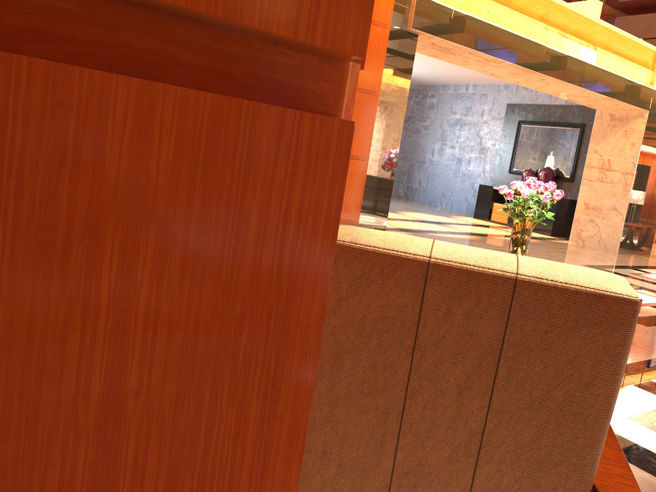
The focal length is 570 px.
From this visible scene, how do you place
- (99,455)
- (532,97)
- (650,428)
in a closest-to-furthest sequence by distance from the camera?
(99,455) < (650,428) < (532,97)

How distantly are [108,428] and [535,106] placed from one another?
577 inches

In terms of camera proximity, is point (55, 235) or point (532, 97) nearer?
point (55, 235)

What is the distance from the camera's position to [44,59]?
1.14 feet

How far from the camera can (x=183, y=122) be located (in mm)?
378

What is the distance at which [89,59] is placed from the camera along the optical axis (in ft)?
1.19

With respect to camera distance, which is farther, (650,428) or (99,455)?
(650,428)

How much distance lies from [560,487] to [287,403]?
2.48ft

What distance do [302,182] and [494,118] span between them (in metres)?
15.2

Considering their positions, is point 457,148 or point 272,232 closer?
point 272,232

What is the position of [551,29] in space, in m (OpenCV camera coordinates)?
(3.43, -2.96, 8.69)

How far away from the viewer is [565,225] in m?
12.7

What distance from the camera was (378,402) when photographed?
1055 mm

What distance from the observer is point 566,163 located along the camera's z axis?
42.7 feet

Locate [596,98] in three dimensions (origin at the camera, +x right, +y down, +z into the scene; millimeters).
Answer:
(4755, -2216, 10067)

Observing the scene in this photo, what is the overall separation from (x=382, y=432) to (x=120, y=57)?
89cm

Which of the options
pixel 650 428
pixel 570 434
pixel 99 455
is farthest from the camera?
pixel 650 428

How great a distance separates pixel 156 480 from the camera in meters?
0.42

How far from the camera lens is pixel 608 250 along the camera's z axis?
1109 centimetres

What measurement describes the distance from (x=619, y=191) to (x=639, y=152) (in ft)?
2.65

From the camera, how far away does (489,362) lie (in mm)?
983

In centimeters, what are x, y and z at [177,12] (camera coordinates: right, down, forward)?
(-10, -14, 38)

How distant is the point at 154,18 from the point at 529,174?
1379 cm
